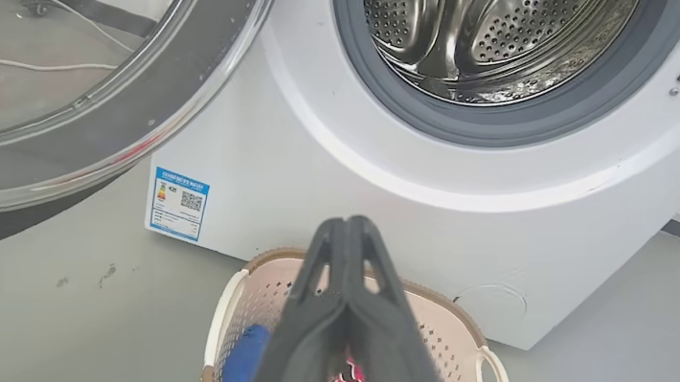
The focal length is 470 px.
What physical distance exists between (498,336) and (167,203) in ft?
1.705

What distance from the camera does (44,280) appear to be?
601mm

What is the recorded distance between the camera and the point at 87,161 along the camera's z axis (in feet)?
0.945

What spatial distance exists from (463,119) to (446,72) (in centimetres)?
36.6

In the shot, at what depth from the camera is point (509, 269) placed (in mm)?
613

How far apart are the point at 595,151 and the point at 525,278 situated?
20.0 cm

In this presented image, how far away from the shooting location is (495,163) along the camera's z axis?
1.766 feet

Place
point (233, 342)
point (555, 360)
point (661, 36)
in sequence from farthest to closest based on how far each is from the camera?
1. point (555, 360)
2. point (233, 342)
3. point (661, 36)

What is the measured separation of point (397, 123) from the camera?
52.8 cm

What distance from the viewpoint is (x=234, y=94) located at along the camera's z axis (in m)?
0.514

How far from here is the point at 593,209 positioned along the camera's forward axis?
1.759 feet

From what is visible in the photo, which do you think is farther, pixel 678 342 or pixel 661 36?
pixel 678 342

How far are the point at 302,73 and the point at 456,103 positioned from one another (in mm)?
171

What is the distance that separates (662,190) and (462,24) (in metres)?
0.448

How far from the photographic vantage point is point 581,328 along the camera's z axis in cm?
83.3

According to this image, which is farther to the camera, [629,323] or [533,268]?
[629,323]

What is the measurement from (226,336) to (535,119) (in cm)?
40.1

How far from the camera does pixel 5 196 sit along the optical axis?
24.4 cm

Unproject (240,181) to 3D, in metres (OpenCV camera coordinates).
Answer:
(-0.122, -0.011, 0.588)

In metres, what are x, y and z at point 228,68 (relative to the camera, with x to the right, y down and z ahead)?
(-0.073, -0.080, 0.314)

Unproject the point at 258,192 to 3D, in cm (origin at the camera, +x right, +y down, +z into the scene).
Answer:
(-10.2, 0.3, 59.5)

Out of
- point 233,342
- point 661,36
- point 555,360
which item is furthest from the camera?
point 555,360

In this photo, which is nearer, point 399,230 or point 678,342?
point 399,230
